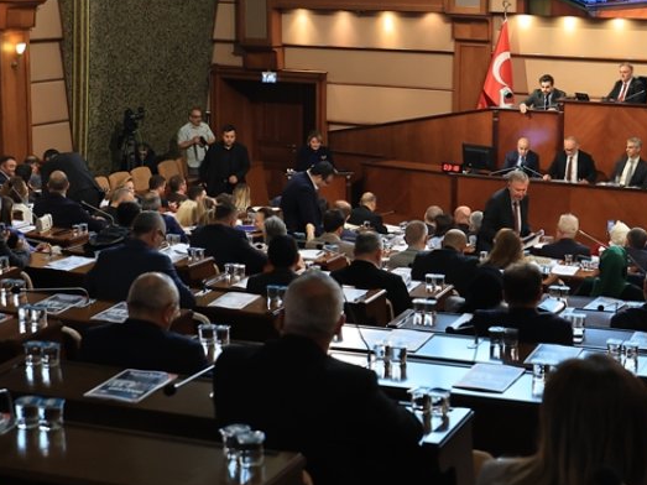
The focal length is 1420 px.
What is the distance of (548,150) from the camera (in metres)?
13.4

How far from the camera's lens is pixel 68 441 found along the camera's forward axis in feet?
11.5

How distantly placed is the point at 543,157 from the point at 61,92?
523 centimetres

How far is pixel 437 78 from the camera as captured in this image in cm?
1560

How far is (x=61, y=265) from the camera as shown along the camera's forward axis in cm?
733

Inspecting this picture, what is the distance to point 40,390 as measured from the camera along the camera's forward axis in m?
4.19

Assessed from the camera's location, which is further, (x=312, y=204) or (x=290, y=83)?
(x=290, y=83)

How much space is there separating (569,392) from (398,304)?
13.8 ft

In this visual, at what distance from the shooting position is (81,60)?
14.9m

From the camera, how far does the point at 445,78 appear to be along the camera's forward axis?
1554cm

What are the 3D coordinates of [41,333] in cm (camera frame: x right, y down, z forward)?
(-104, 34, 535)

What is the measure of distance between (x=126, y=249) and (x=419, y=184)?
7360 mm

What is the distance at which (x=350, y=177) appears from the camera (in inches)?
575

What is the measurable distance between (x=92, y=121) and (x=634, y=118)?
5.81 metres

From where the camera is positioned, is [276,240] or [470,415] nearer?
[470,415]

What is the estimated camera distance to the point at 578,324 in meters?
5.78

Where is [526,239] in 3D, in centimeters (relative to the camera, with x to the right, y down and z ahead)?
(143, -2, 994)

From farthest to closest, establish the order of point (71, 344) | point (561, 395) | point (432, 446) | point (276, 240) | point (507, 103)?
1. point (507, 103)
2. point (276, 240)
3. point (71, 344)
4. point (432, 446)
5. point (561, 395)

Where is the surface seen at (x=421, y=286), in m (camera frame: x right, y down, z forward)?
(0.49, 0.22, 7.12)

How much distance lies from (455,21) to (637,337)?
1013 centimetres

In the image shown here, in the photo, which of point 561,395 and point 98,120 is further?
point 98,120

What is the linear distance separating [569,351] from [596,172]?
802 cm

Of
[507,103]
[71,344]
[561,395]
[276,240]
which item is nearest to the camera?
[561,395]
